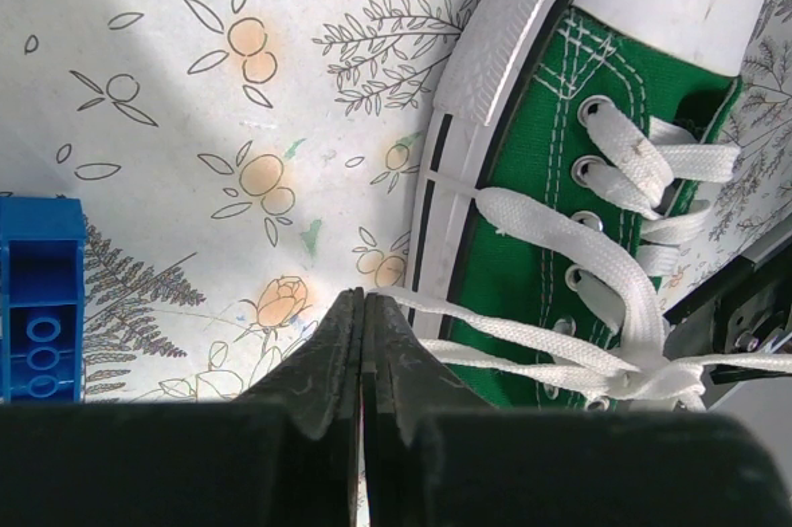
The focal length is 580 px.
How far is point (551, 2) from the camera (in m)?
0.147
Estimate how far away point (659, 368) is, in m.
0.158
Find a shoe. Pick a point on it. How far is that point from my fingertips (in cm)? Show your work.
Where the fingertips would meet: pixel (370, 308), depth ≈ 14.9 cm
Shoe: pixel (587, 94), depth ≈ 15.5 cm
Ahead = object depth - fingertip depth = 15.5 - 14.9 = 0.6 cm
Right of the fingertips ≈ 5.8 cm
Down from the fingertips ≈ -5.7 cm
Total distance = √(ahead² + right² + down²) = √(0.6² + 5.8² + (-5.7)²) = 8.2 cm
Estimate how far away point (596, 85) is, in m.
0.153
